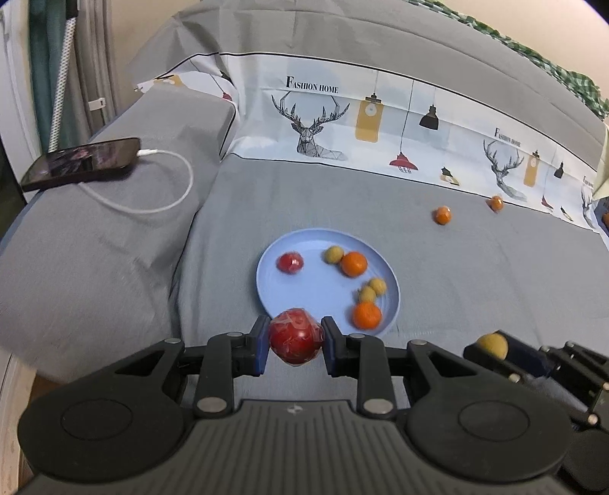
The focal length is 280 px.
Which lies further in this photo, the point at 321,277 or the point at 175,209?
the point at 321,277

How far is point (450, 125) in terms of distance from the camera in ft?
2.076

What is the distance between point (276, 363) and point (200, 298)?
0.415 feet

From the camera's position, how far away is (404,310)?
38.3cm

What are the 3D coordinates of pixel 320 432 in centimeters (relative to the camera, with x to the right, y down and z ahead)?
(0.5, 3.8, 5.2)

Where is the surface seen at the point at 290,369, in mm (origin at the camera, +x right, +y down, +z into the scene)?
(-7, 134, 309)

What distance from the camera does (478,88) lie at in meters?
0.563

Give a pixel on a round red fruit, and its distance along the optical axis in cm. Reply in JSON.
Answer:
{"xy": [296, 335], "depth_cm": 13.0}

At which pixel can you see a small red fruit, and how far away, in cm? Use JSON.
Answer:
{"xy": [289, 263], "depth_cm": 38.4}

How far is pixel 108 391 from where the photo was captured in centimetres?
5.5

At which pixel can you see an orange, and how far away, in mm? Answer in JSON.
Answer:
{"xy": [354, 263], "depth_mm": 396}

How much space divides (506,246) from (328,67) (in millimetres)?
589

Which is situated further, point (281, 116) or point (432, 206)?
point (281, 116)

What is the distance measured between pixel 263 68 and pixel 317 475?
2.323 feet

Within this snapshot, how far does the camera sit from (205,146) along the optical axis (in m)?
0.416

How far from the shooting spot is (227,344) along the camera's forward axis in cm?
9.3

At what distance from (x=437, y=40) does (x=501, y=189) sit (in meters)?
0.472

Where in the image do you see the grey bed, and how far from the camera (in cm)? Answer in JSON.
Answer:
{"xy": [476, 275], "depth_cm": 44.9}

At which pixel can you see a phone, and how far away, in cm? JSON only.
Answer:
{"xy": [82, 162], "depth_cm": 24.1}

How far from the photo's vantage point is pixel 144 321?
229 mm

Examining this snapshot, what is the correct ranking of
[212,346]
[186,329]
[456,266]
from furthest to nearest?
[456,266], [186,329], [212,346]

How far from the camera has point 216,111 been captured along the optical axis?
17.35 inches
